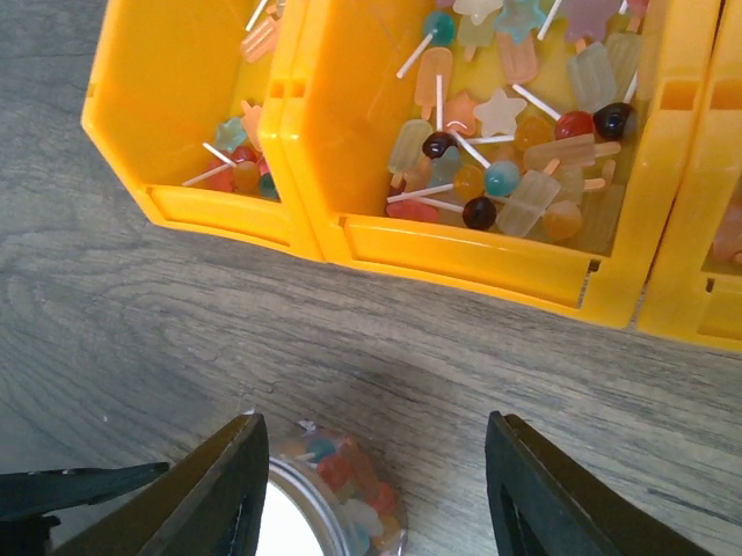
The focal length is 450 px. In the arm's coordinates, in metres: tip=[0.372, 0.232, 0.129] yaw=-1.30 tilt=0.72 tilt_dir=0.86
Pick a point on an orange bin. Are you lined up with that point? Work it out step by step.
Orange bin: at (693, 289)
Spot straight below the gripper: (490, 391)
Error right in the picture ≈ 0.068 m
Error up in the picture ≈ 0.036 m
Picture right, in the arm's axes = (cos(yaw), sin(yaw)) = (cos(-1.30), sin(-1.30)) = (0.267, -0.964)
Picture up, in the arm's axes = (-sin(yaw), cos(yaw)) = (0.964, 0.267)
Move = error right × picture right + error up × picture up = 0.068 × (0.267, -0.964) + 0.036 × (0.964, 0.267) = (0.053, -0.056) m
Goal = tip + move = (0.372, 0.232) + (0.053, -0.056) = (0.425, 0.176) m
Distance to move = √(0.053² + (-0.056)²) = 0.077 m
Lined up (within 0.02 m)? 0.077 ≥ 0.02, so no
